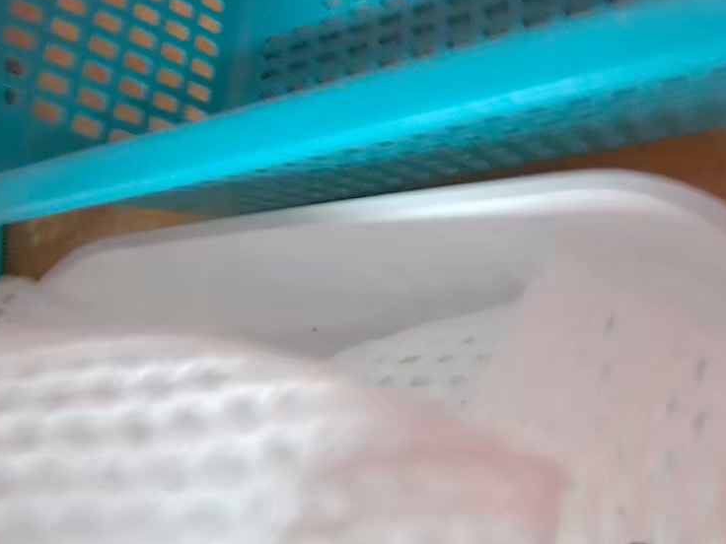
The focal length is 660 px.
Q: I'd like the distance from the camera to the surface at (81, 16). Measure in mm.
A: Approximately 259 millimeters.
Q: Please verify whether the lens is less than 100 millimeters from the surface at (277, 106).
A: nope
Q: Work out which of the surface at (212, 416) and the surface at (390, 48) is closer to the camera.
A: I'd say the surface at (212, 416).
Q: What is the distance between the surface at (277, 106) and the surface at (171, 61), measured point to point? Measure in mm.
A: About 166 millimeters, straight-line.
